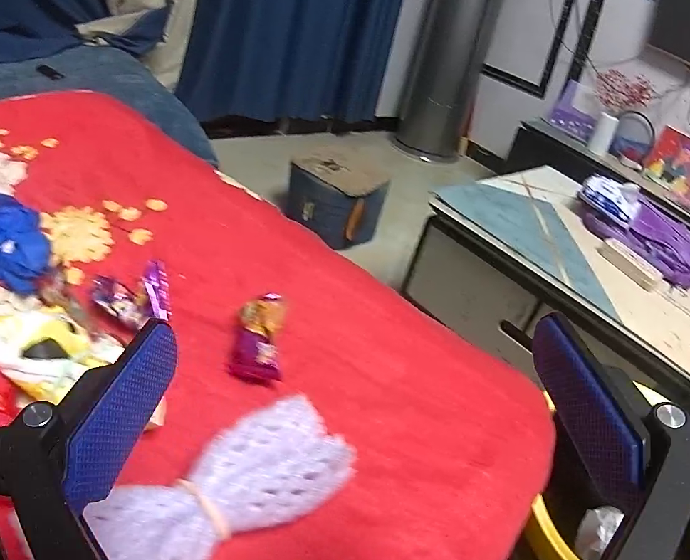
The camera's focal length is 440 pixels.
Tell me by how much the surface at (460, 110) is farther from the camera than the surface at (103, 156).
73.5 inches
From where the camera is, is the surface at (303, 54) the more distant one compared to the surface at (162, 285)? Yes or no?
yes
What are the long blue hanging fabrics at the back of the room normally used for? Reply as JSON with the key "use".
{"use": "covering a window or opening to block light and give privacy"}
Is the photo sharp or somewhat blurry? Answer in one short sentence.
The photo is somewhat blurry.
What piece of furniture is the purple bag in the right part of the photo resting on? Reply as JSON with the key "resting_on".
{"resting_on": "table"}
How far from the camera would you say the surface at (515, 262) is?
31.4 inches
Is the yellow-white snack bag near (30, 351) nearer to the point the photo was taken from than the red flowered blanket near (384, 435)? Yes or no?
yes
